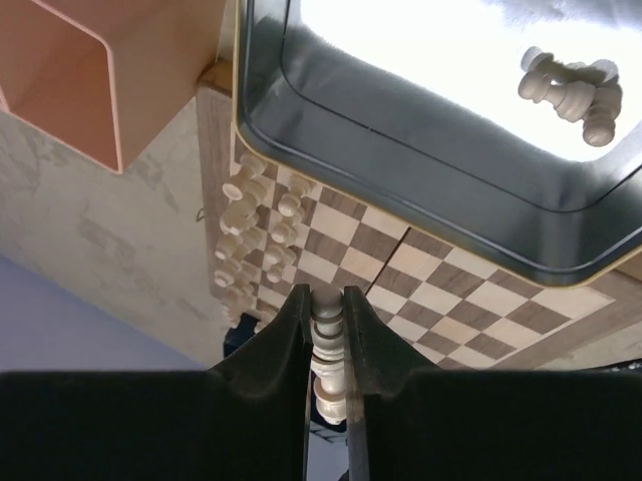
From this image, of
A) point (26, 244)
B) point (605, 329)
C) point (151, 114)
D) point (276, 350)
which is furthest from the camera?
point (26, 244)

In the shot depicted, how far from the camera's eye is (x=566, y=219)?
0.746 ft

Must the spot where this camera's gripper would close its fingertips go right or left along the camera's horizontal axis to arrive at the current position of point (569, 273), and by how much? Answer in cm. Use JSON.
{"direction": "right", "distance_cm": 11.4}

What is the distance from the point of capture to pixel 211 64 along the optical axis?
25.2cm

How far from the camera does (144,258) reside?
1.775 ft

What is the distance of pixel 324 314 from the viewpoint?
140 millimetres

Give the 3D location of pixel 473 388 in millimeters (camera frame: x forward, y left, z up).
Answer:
(33, -12, -11)

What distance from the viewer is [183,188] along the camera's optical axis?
382 mm

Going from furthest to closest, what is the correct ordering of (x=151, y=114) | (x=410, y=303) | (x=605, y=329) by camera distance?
1. (x=410, y=303)
2. (x=605, y=329)
3. (x=151, y=114)

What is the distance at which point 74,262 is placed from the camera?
674 mm

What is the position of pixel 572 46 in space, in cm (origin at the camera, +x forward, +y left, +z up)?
(17.2, -10.1, 7.8)

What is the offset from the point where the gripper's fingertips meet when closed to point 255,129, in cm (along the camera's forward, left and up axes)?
(6.4, 3.4, 7.2)

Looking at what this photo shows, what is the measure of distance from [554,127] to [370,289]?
0.176m

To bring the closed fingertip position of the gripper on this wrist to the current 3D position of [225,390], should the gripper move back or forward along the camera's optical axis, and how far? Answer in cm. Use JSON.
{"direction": "back", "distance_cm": 10.9}

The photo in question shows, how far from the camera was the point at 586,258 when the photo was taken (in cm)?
19.7

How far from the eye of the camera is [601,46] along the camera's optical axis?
16.8 cm

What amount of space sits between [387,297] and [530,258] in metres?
0.141

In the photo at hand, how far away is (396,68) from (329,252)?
0.143 meters

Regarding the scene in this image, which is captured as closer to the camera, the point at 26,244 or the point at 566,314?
the point at 566,314

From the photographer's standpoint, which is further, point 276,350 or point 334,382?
point 334,382

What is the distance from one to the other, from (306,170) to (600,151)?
0.140 meters

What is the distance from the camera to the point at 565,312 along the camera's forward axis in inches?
10.44

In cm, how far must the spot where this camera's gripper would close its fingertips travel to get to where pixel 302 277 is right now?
21.5

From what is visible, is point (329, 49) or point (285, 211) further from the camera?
point (285, 211)

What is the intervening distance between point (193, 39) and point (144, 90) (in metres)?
0.039

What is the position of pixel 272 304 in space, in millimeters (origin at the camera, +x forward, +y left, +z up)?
(433, 48, -63)

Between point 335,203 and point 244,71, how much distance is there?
4.23 inches
